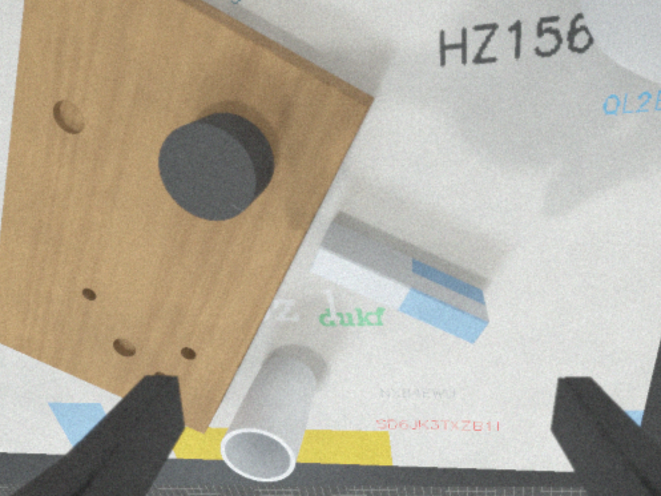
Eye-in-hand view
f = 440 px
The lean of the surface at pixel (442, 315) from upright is 90 deg.
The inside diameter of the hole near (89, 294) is 0.6 centimeters.
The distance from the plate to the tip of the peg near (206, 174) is 1.9 centimeters.
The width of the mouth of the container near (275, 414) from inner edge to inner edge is 2.9 centimeters.
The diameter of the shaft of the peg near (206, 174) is 3.1 centimeters.
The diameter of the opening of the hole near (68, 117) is 1.2 centimeters.
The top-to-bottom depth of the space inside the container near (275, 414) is 4.0 centimeters.
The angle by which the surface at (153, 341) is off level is 0 deg.
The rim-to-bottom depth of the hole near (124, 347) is 0.4 centimeters.
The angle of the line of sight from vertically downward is 29 deg.
